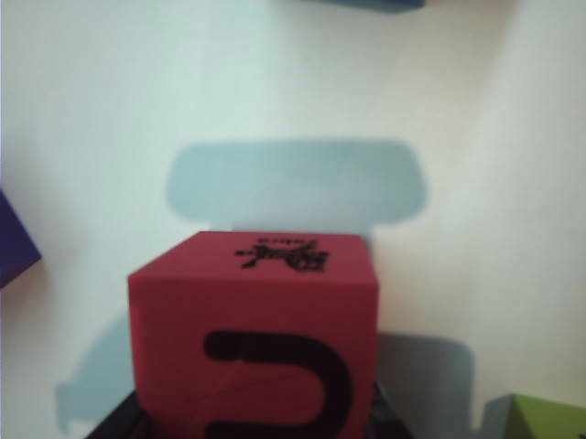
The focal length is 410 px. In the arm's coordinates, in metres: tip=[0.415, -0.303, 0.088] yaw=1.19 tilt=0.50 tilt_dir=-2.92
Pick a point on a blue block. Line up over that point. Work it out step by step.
Blue block: pixel (19, 253)
Spot straight below the gripper: (260, 386)
Gap right in the picture ≈ -0.108 m
Gap up in the picture ≈ 0.017 m
Picture right, in the arm's axes = (cos(yaw), sin(yaw)) = (cos(1.19), sin(1.19)) = (0.372, 0.928)
Picture up, in the arm's axes = (-sin(yaw), cos(yaw)) = (-0.928, 0.372)
Move = gap right * picture right + gap up * picture up = -0.108 * (0.372, 0.928) + 0.017 * (-0.928, 0.372) = (-0.056, -0.094) m
Goal = tip + move = (0.415, -0.303) + (-0.056, -0.094) = (0.359, -0.397) m
Length of the move = sqrt((-0.056)^2 + (-0.094)^2) = 0.109 m
Lined up to begin with (within 0.02 m)? 0.109 >= 0.02, so no
